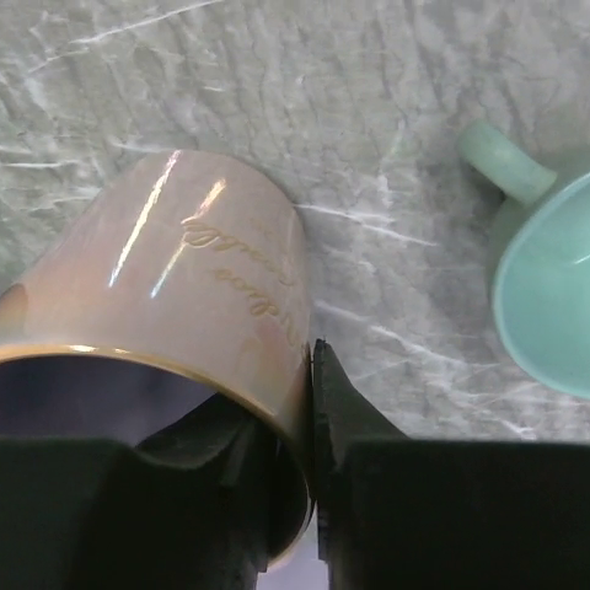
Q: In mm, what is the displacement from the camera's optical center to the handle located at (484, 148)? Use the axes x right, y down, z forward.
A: 48, -40, 134
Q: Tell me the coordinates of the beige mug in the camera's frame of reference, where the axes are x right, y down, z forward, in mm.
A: -29, 2, 98
